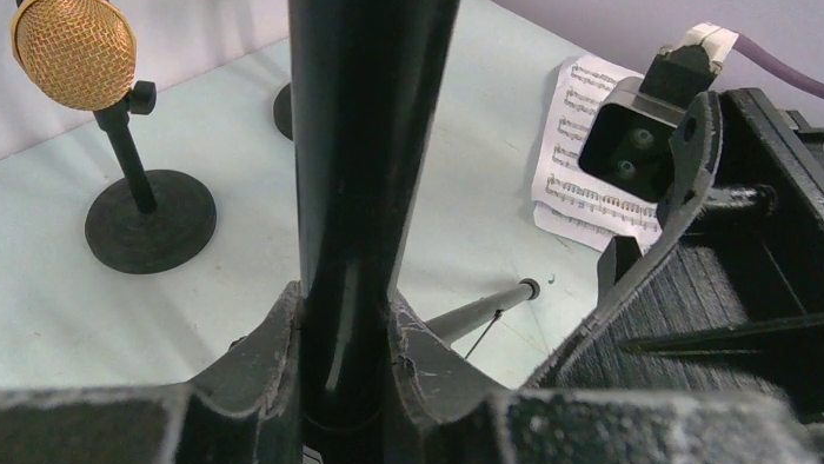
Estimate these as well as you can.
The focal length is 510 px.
Turning the picture 90 degrees anticlockwise into portrait, which half would hold the tan microphone, the bottom or top? -> Bottom.
If this photo were mirrored by mistake, on which side of the tan microphone would the sheet-music page appear, left or right? -> Left.
Should the photographer's focus distance for the tan microphone be set nearer or farther compared with that for the sheet-music page? -> Nearer.
If the wrist camera were remounted upside down, on which side of the sheet-music page would the gripper show up in its photos, left or right? -> Right.
Which side of the photo, bottom or top, should a crop start from so that the tan microphone disappears before the sheet-music page? -> Top.
